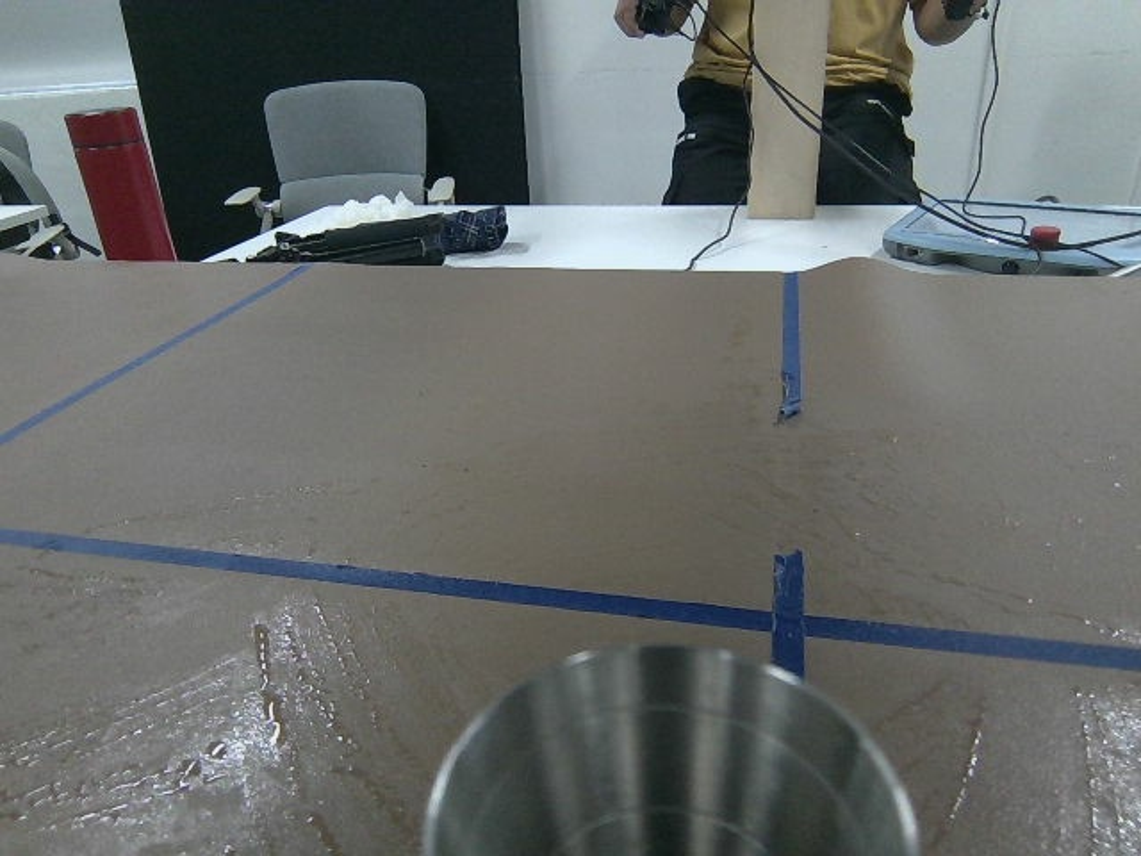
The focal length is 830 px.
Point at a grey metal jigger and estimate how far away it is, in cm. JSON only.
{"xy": [632, 749], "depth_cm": 10.3}
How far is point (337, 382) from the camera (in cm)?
48.1
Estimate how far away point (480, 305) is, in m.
0.593
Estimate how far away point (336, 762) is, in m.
0.235
